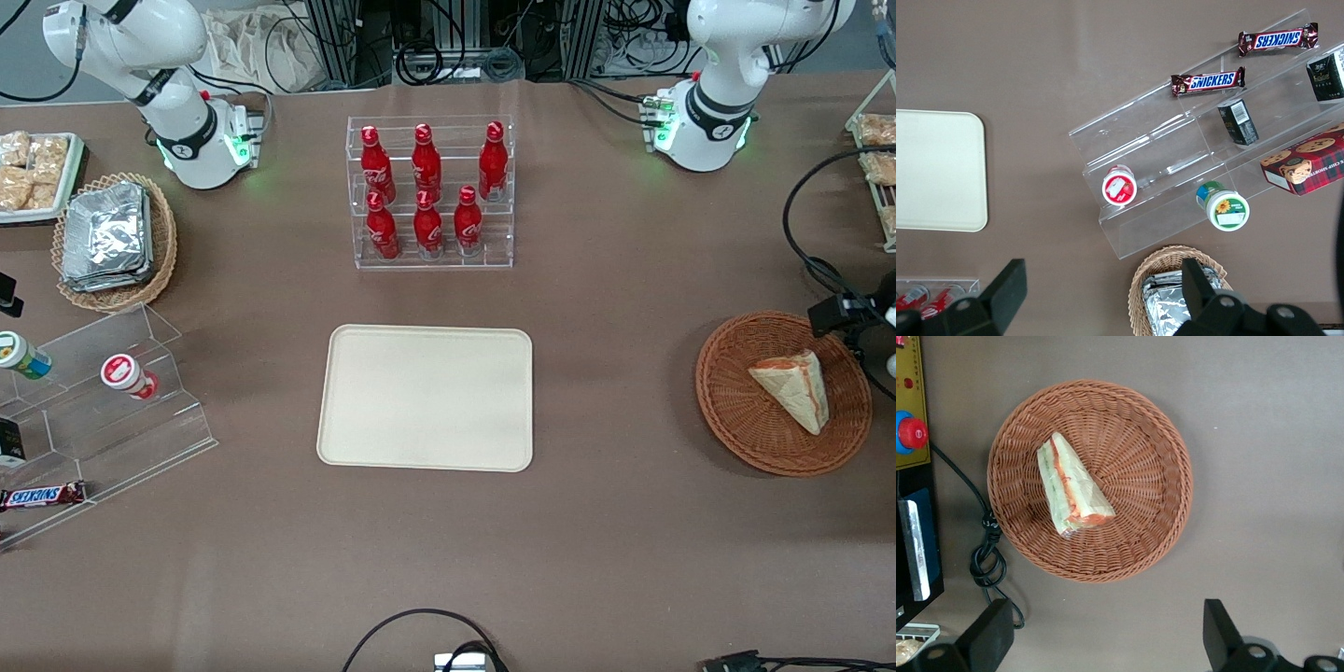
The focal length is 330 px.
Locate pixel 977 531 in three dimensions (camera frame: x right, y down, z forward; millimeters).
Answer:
(-240, 46, 557)

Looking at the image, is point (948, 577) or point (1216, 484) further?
point (948, 577)

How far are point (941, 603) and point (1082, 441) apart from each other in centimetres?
40.2

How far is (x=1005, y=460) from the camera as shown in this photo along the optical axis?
47.5cm

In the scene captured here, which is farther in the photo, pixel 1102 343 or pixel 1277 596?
pixel 1277 596

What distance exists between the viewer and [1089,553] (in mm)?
527

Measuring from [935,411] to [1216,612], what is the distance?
0.528 m

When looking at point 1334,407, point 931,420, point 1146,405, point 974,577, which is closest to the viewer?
point 1146,405

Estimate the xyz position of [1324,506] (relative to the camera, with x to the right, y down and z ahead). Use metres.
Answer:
(0.321, 0.003, 0.492)

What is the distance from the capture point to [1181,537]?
0.528 m

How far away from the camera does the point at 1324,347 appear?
17.00 inches

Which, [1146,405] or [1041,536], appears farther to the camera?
[1041,536]

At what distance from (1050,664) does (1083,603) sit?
14.9cm

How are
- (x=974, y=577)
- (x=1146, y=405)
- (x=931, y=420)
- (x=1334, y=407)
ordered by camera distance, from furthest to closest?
(x=974, y=577), (x=931, y=420), (x=1334, y=407), (x=1146, y=405)

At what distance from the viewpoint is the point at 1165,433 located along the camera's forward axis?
1.402 ft

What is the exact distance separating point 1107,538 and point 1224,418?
257mm

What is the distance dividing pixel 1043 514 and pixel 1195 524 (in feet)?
0.802

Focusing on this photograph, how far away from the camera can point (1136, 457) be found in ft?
1.582

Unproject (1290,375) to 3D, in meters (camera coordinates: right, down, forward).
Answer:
(0.242, -0.183, 0.445)

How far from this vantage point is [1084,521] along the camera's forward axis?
40.2 cm

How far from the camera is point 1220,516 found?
0.512m

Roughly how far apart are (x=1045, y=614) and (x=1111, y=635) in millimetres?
125

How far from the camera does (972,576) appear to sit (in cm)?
58.2
